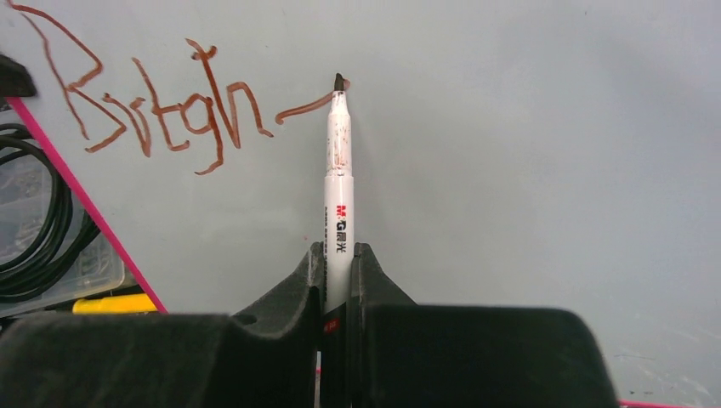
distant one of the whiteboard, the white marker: The whiteboard
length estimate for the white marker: 8 cm
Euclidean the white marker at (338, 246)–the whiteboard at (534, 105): 10 cm
